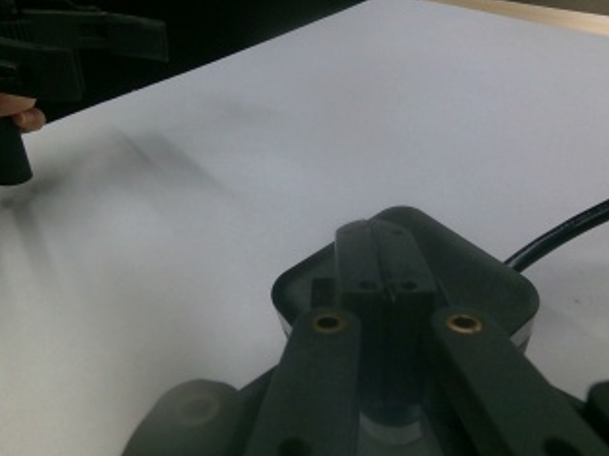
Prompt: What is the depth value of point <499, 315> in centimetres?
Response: 10.5

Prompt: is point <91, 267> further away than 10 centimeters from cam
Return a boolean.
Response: true

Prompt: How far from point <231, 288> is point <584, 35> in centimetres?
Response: 36.4

